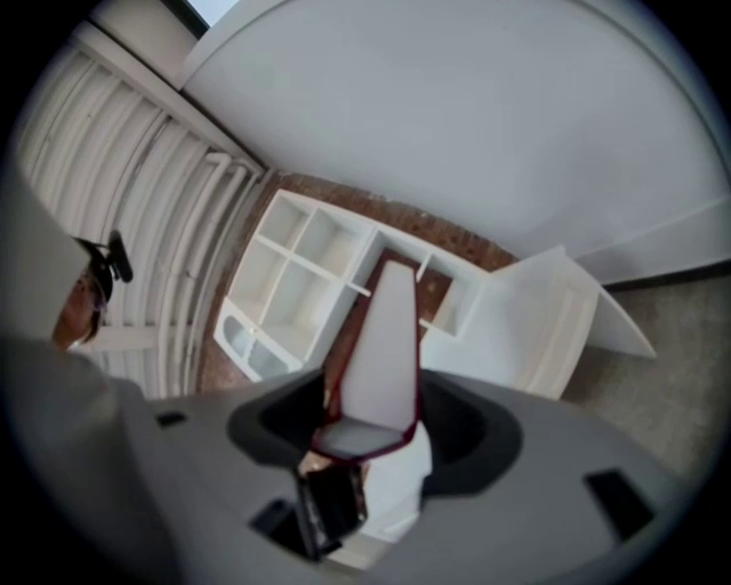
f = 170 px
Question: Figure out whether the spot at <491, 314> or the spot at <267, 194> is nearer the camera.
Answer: The spot at <491, 314>

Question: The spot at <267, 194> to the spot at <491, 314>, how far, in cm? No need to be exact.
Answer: About 163 cm

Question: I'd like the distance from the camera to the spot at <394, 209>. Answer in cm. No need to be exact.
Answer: About 96 cm

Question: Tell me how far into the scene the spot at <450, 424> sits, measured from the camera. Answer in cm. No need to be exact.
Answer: About 6 cm

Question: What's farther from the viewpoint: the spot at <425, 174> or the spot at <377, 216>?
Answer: The spot at <377, 216>

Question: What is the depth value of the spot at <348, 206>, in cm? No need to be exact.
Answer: About 101 cm

